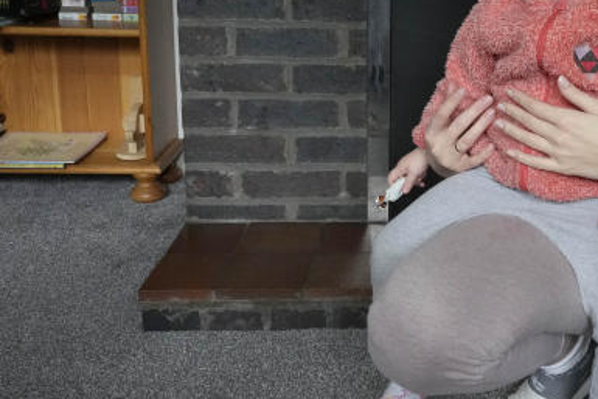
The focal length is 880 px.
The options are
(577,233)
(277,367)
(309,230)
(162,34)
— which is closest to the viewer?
(577,233)

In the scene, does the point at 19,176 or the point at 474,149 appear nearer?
the point at 474,149

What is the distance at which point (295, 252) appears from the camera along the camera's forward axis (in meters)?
1.93

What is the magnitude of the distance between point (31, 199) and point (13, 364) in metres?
0.94

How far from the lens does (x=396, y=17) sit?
1.88 metres

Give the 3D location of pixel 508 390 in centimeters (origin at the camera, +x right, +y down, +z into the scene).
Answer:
(37, 34, 153)

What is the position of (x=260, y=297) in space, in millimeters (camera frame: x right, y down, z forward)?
(-70, 189, 1758)

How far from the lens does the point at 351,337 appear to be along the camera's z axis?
1.74 metres

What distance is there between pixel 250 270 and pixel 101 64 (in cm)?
124

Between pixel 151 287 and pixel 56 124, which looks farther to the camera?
pixel 56 124

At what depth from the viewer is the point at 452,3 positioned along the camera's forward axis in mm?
1859

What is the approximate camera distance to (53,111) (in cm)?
287

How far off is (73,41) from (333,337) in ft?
4.87

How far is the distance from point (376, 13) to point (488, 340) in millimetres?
1012

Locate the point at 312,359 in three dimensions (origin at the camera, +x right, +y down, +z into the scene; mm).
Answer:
(31, 296, 1670)

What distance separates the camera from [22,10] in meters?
2.53

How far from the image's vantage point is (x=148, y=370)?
1664 millimetres

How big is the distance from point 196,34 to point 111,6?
2.23 feet

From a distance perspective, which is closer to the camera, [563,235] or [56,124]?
[563,235]

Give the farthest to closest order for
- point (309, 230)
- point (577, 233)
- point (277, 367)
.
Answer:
point (309, 230) > point (277, 367) > point (577, 233)

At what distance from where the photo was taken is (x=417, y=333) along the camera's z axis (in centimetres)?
108

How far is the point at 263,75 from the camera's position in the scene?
2003mm

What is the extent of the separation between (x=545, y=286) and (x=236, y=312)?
0.84 meters
